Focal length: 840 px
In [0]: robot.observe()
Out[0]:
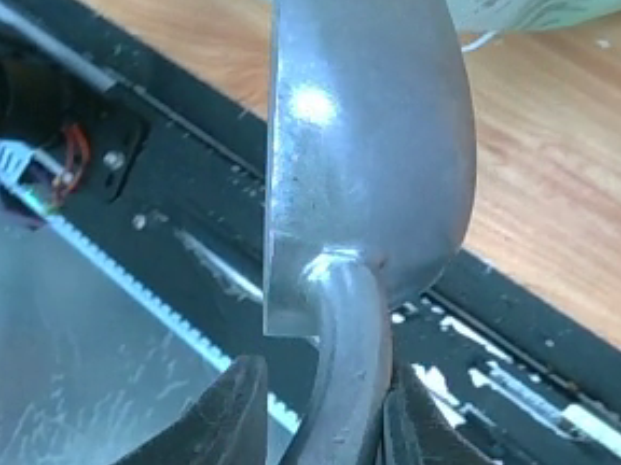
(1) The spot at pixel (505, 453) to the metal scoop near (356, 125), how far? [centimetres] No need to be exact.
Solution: 38cm
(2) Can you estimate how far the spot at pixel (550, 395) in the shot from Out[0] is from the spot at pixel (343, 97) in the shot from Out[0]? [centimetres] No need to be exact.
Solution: 37cm
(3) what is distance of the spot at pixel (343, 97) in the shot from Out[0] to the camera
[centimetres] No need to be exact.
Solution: 14cm
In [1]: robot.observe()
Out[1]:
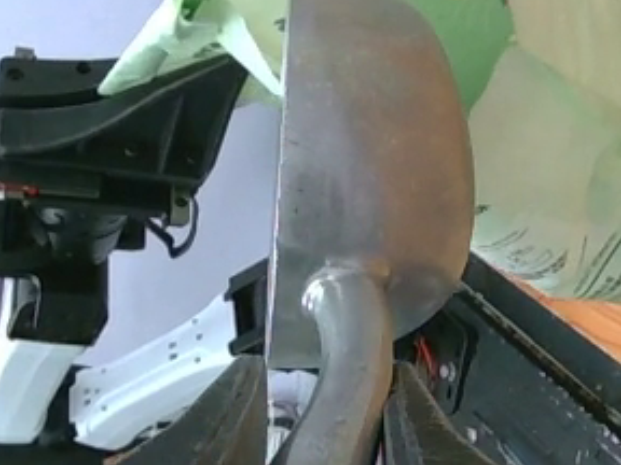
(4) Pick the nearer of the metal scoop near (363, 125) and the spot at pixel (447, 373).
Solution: the metal scoop near (363, 125)
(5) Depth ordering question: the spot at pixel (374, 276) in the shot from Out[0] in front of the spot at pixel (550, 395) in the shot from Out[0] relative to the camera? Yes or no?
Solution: yes
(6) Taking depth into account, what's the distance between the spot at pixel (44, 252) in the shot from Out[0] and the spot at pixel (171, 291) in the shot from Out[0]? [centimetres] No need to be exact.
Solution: 14cm
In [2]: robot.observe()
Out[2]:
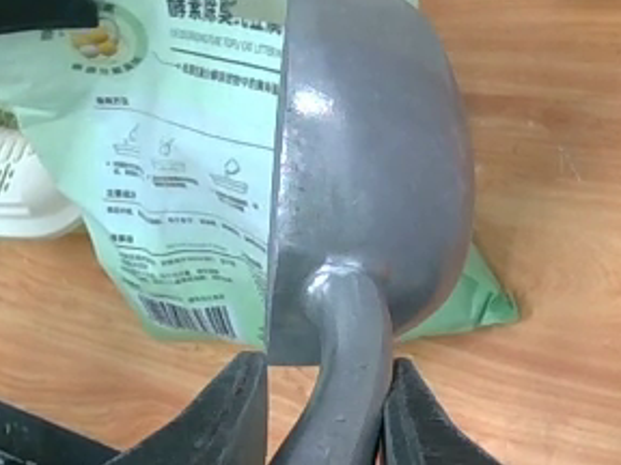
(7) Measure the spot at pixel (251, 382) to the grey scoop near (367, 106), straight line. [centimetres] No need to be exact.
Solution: 5cm
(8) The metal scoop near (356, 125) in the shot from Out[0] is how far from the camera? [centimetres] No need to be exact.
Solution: 14cm
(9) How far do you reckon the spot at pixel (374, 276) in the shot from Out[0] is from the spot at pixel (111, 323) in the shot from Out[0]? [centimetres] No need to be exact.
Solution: 54cm
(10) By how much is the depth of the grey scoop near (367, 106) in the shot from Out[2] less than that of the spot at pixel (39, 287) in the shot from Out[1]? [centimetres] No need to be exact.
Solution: 36cm
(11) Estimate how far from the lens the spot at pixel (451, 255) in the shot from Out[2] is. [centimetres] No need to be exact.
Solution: 16cm
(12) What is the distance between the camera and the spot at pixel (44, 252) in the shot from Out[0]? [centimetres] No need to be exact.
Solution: 70cm
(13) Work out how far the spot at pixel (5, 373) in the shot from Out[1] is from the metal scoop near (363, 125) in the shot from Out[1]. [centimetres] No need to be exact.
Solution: 51cm
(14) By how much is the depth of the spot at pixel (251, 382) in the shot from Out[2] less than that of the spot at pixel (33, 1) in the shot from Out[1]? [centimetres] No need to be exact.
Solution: 71cm
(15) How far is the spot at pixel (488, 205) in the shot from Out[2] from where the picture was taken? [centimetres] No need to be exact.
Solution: 48cm
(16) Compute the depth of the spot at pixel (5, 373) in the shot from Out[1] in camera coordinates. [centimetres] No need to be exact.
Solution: 59cm
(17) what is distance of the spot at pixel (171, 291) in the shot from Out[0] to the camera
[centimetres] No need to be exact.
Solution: 62cm
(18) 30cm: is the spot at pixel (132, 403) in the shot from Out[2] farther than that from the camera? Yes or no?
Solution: yes
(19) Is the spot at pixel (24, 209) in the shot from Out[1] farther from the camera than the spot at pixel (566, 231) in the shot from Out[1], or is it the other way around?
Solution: the spot at pixel (24, 209) in the shot from Out[1]
